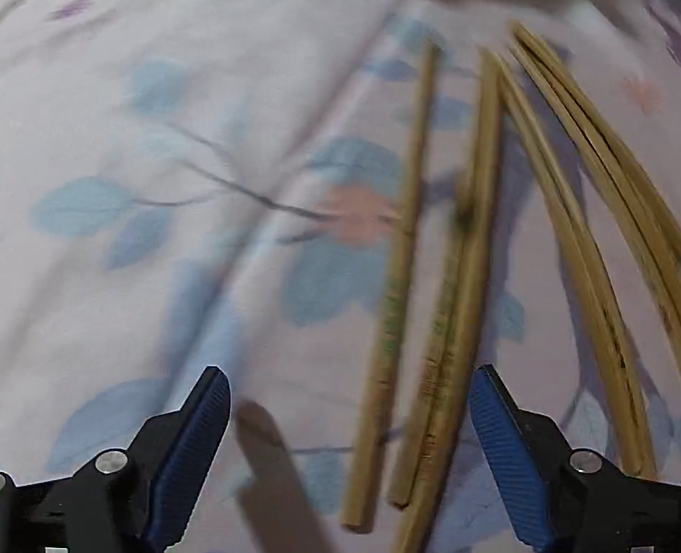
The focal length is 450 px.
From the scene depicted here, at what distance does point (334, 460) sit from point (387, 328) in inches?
1.80

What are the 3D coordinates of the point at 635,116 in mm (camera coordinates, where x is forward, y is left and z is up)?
(198, -165, 88)

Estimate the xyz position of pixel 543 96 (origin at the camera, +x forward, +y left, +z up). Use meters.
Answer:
(0.195, -0.102, 0.090)

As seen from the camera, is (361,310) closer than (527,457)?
No

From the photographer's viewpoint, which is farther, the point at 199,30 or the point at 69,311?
the point at 199,30

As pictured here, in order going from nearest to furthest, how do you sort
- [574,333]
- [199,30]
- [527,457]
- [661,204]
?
[527,457] → [574,333] → [661,204] → [199,30]

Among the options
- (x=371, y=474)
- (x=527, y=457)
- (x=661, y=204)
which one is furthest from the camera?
(x=661, y=204)

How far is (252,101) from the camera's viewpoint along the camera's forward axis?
0.174 meters

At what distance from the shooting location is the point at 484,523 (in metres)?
0.122

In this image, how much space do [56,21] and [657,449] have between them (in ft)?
1.206

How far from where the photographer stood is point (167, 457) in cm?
7.4

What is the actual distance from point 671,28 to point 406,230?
1.082 ft

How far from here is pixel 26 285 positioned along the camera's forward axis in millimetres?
136

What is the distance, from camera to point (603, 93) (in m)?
0.201

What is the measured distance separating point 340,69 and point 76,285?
0.468ft

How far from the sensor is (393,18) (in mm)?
204

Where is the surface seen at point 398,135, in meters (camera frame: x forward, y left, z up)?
(0.174, -0.024, 0.057)

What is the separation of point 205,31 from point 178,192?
0.097 meters

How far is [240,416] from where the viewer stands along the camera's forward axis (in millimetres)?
129

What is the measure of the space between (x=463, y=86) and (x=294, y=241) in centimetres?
11.2

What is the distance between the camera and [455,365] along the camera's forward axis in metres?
0.140

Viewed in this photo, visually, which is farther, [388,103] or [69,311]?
[388,103]

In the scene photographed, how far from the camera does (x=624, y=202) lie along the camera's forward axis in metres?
0.172
